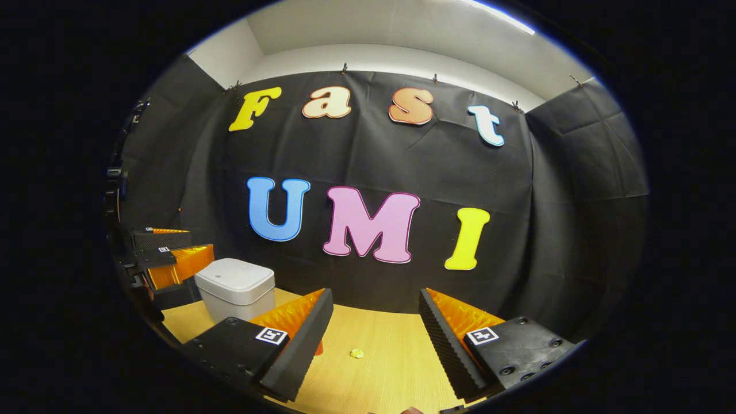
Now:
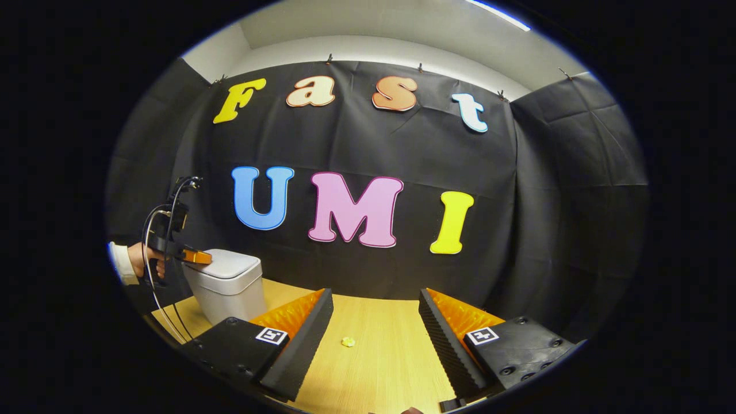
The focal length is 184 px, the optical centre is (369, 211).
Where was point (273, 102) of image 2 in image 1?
[289, 111]
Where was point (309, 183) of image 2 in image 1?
[325, 197]
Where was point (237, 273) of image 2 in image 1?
[250, 284]
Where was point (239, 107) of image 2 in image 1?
[255, 115]
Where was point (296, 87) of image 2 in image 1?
[312, 98]
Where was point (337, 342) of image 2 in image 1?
[345, 353]
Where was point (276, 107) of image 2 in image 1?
[292, 117]
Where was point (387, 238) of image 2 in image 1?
[402, 254]
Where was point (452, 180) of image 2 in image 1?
[469, 196]
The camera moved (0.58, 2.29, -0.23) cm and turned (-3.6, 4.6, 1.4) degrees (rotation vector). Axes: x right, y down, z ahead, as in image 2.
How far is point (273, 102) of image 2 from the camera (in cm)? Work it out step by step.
Same point in image 1: (289, 111)
Lens distortion: too large to triangulate
Estimated depth ~ 66.0 cm
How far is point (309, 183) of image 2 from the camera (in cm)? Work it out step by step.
Same point in image 1: (325, 197)
Lens distortion: small
Corrected for the turn = (325, 197) rotated by (3.6, -4.6, -1.4) degrees = (308, 186)
Disparity in y = 186 - 183 = 3 px, too small to triangulate
Estimated depth ~ 73.0 cm
